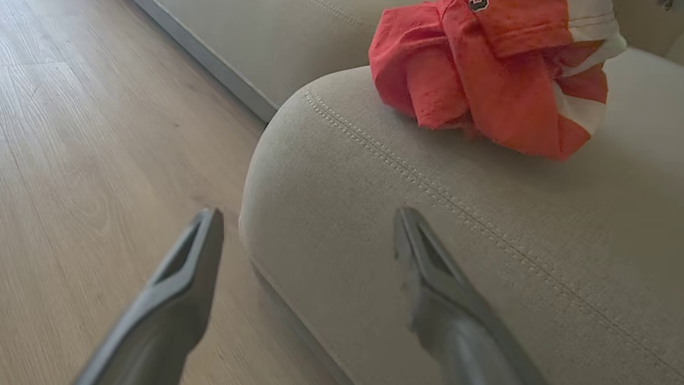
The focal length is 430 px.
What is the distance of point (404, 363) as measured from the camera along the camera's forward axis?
0.39 meters

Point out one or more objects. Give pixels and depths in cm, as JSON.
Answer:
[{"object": "red clothing", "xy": [506, 43], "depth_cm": 33.3}]

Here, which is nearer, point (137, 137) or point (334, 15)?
point (334, 15)

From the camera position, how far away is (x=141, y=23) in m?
1.31

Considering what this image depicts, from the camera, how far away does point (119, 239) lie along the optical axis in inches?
25.72

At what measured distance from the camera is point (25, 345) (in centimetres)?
49.8

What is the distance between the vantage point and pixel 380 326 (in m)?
0.41

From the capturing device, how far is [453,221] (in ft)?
1.16

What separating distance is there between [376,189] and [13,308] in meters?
0.49

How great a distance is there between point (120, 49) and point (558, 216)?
1190 millimetres

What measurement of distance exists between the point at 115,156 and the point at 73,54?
0.47 metres

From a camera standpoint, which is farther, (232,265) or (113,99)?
(113,99)

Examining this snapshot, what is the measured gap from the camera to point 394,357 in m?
0.40

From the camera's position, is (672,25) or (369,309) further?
(672,25)

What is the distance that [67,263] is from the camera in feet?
1.96

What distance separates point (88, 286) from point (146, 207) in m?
0.18

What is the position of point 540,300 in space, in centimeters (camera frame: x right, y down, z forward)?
(14.1, 7.7, 31.8)

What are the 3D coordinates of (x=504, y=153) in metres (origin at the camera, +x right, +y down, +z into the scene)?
(0.142, -0.035, 0.385)
